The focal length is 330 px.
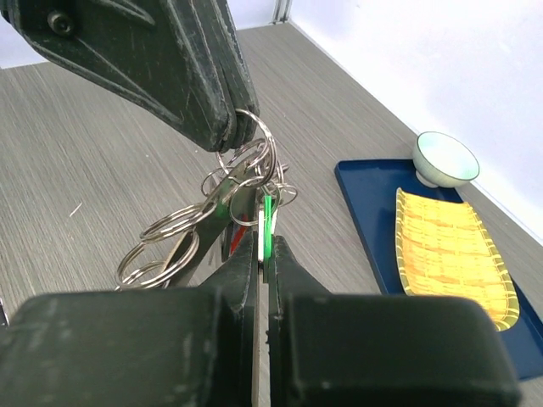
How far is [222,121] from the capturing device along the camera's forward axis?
0.294ft

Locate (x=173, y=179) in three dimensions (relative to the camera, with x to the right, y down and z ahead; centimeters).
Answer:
(-14.3, -3.4, 47.9)

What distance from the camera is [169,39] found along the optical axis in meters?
0.087

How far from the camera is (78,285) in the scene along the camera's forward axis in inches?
14.55

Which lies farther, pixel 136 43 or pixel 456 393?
pixel 136 43

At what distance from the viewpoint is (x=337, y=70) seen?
740 millimetres

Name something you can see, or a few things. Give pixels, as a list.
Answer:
- green-headed key (265, 222)

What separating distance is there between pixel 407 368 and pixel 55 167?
20.65 inches

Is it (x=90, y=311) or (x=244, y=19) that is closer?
(x=90, y=311)

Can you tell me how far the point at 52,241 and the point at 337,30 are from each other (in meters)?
0.710

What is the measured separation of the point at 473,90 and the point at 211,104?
0.644 meters

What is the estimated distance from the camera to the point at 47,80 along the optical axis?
0.540 m

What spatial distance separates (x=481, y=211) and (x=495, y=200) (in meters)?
0.055

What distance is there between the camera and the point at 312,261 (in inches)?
17.68

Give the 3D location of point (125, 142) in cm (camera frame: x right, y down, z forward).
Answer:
(-22.2, -9.3, 50.0)

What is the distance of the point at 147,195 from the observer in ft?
1.490

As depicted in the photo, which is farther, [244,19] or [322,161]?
[244,19]

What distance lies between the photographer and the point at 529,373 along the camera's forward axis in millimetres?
30
